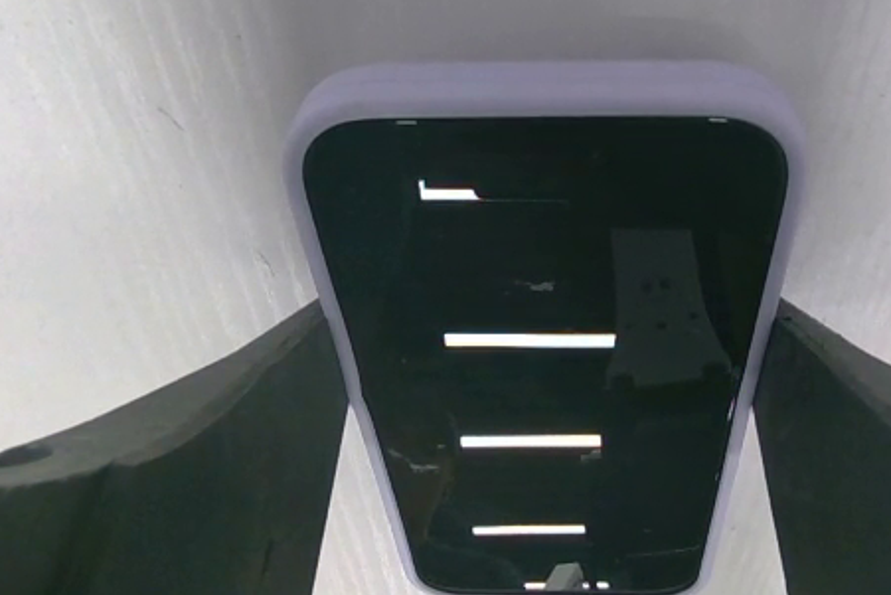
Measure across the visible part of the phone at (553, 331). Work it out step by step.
Real span: about 7.2 cm
Opposite edges: (332, 331), (767, 331)
Span in the image = 767 - 332 = 435 px
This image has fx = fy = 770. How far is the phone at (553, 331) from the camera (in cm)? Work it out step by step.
Depth = focal length * real span / span in the image = 770 * 7.2 / 435 = 12.7 cm
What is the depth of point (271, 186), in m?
0.141
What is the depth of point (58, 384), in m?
0.177
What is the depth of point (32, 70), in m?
0.128
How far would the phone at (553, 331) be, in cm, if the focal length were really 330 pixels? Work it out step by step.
Depth = focal length * real span / span in the image = 330 * 7.2 / 435 = 5.5 cm
